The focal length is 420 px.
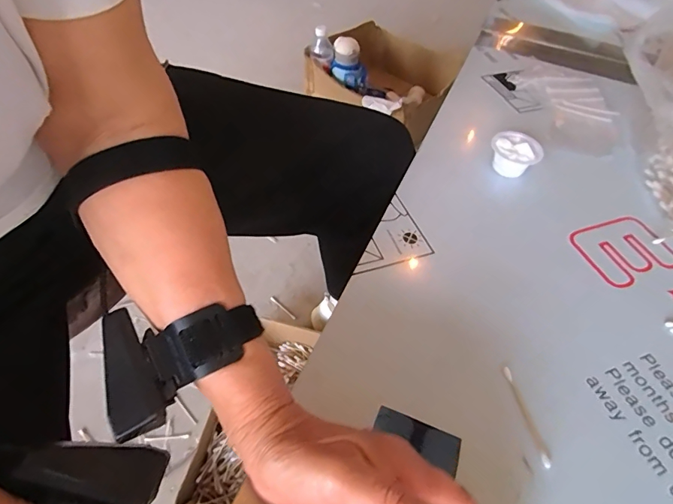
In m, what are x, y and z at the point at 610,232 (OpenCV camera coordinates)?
(0.274, -0.020, 0.429)

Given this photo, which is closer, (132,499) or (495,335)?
(132,499)

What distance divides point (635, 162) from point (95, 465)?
23.31 inches

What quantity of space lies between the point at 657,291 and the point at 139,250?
0.429 m

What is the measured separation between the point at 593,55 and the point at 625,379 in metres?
0.552

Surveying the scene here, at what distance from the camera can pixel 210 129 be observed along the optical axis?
0.455m

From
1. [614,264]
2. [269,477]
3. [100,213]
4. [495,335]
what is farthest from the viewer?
[614,264]

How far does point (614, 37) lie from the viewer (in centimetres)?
70.7

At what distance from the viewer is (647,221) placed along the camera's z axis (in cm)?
43.9

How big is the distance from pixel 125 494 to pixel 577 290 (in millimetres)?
380

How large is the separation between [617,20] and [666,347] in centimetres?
64.1

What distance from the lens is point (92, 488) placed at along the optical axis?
0.221 m

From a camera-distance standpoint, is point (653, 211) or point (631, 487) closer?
point (631, 487)

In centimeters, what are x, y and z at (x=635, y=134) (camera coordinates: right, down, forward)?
(36.3, -14.3, 52.1)

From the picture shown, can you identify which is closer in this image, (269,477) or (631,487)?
(269,477)

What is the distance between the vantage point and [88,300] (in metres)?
0.380

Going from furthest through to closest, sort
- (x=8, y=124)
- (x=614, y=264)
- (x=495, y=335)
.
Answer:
(x=614, y=264) > (x=495, y=335) > (x=8, y=124)

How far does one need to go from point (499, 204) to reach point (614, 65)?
366 millimetres

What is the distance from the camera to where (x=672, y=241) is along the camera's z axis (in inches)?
16.54

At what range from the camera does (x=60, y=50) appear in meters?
0.193

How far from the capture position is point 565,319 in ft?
1.208

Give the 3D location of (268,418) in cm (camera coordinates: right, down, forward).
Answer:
(-3.7, 9.0, 22.9)

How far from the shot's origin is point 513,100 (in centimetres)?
56.8
